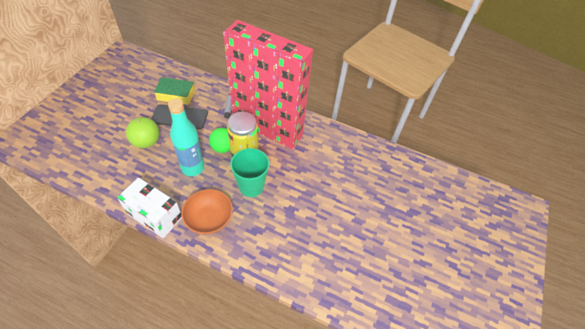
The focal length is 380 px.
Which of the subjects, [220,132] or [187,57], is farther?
[187,57]

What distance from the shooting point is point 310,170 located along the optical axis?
996mm

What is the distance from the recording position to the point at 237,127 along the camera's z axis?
868 mm

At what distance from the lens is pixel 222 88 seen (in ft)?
3.799

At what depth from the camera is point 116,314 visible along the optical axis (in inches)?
60.37

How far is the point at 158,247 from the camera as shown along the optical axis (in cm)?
171.0

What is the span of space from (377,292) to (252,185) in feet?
1.192

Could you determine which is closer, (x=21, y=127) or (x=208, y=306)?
(x=21, y=127)

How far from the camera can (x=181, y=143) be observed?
0.856 meters

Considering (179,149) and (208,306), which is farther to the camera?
(208,306)

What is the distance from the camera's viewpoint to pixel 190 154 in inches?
35.18

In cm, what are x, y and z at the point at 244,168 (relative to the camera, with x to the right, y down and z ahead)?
(-12.0, 1.1, 94.1)

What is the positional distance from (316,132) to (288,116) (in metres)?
0.157

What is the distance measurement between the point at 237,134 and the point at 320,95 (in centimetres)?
154.8

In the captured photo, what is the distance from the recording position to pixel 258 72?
879mm

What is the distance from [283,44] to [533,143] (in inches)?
78.52

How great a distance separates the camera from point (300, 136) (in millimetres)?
1036

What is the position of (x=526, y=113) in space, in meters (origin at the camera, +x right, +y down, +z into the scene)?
(1.461, -0.320, 2.353)

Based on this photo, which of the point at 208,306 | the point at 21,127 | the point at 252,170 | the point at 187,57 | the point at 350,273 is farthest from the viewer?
the point at 187,57

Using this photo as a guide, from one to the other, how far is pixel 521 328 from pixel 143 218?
0.838m

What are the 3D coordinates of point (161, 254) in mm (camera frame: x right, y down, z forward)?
(-588, 403, 1693)

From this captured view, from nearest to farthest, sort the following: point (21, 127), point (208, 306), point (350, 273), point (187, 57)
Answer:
point (350, 273), point (21, 127), point (208, 306), point (187, 57)

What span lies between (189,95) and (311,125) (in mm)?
367
